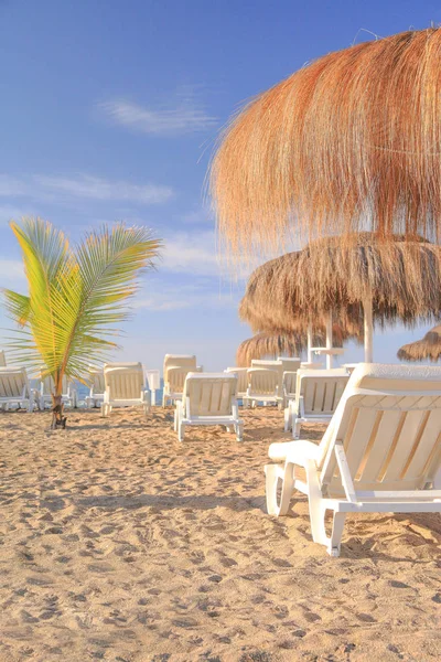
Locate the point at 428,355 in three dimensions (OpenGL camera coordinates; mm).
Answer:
(6866, -820, -20172)

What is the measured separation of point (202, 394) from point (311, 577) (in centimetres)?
488

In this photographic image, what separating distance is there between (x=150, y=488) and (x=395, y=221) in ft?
8.69

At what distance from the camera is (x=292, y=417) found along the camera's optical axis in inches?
304

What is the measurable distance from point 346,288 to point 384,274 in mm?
712

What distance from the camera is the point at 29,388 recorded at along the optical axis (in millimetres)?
11281

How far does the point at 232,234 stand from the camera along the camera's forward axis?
3.38 m

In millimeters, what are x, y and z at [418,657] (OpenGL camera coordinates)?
(589, -970, -1818)

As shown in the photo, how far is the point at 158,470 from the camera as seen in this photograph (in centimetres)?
538

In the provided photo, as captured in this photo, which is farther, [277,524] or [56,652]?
[277,524]

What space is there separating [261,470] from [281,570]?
2588 millimetres

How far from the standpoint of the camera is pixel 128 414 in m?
10.7

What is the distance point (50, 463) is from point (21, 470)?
1.38ft

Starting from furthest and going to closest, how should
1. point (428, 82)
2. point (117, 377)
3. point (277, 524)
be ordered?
point (117, 377) > point (277, 524) > point (428, 82)

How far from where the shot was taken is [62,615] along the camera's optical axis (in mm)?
2193

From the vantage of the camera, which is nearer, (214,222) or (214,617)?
(214,617)

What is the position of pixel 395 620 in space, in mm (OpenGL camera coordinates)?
(598, -990, -2088)

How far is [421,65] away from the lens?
2900mm

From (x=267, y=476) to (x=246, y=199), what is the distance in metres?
1.65

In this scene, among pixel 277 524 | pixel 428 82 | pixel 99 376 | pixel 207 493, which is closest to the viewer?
pixel 428 82

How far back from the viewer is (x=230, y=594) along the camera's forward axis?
94.2 inches

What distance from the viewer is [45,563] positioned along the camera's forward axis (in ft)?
9.25

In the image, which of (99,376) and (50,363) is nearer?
(50,363)
